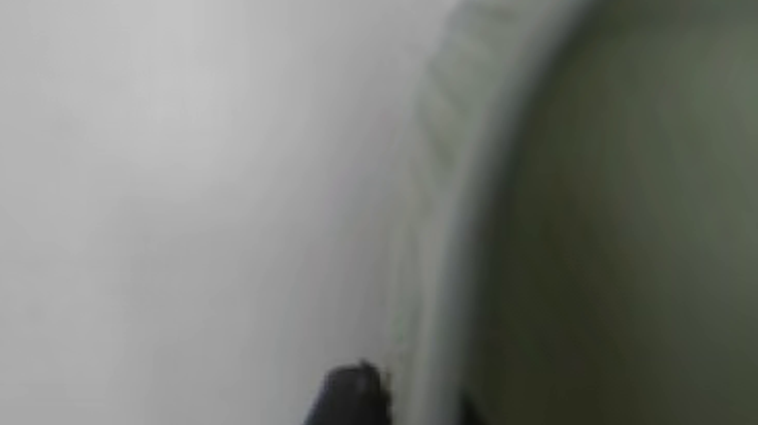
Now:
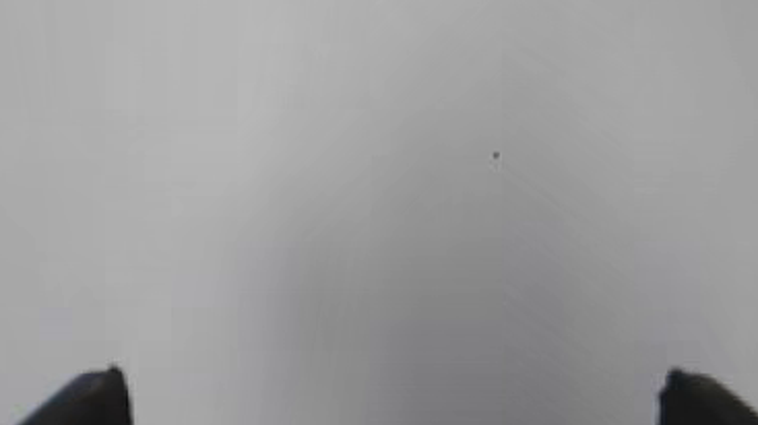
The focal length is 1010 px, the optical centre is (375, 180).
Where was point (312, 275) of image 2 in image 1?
out of view
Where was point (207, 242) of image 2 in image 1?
out of view
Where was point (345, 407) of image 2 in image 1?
out of view
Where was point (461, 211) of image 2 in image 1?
out of view
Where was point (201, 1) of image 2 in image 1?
out of view
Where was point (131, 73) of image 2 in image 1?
out of view
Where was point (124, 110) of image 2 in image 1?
out of view
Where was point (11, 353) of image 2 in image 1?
out of view
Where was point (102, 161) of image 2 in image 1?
out of view
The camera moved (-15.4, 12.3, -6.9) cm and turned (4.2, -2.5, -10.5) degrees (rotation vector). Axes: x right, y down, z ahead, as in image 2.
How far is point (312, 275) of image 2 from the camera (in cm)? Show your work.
In image 1: out of view, so can't triangulate
Depth by eye ≈ 30.9 cm
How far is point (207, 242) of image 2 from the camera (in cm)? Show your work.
In image 1: out of view, so can't triangulate
Depth by eye ≈ 30.9 cm
